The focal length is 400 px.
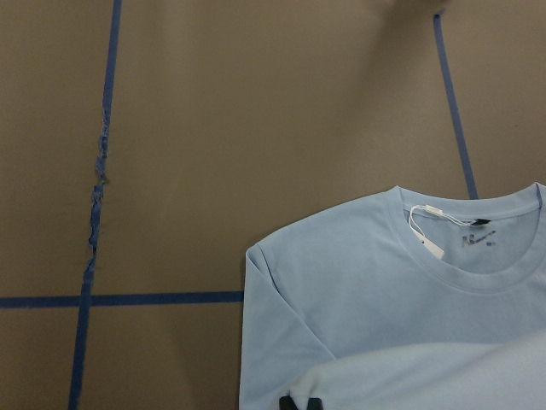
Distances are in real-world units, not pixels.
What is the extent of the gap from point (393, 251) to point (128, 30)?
15.43 inches

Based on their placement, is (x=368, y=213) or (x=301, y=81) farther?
(x=301, y=81)

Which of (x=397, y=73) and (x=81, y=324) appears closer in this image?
(x=81, y=324)

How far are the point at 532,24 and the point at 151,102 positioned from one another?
50.1 cm

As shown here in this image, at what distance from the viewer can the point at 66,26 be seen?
46.1cm

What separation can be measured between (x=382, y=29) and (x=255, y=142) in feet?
0.74

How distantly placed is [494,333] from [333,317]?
16.0 cm

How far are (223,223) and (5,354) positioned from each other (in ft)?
0.73

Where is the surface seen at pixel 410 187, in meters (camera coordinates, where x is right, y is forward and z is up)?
(0.149, 0.431, 0.022)

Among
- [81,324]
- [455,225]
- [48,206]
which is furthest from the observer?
[455,225]

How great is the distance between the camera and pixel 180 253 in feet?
1.27

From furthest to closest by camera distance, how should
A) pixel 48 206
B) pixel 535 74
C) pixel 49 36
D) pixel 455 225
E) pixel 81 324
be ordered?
pixel 535 74 > pixel 49 36 > pixel 455 225 > pixel 48 206 > pixel 81 324

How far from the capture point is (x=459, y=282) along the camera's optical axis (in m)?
0.40

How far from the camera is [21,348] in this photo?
35.0cm

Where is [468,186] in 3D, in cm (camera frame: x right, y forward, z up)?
(21.6, 43.8, 2.3)

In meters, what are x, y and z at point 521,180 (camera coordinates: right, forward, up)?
(0.280, 0.446, 0.030)

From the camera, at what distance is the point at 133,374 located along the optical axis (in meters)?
0.35

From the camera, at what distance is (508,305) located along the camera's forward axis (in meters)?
0.40

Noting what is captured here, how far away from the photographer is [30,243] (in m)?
0.38

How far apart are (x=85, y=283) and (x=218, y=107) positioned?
0.23 meters

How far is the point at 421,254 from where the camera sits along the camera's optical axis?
1.334 feet

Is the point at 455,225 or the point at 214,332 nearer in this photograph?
the point at 214,332

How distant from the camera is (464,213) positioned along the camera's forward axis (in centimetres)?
42.6
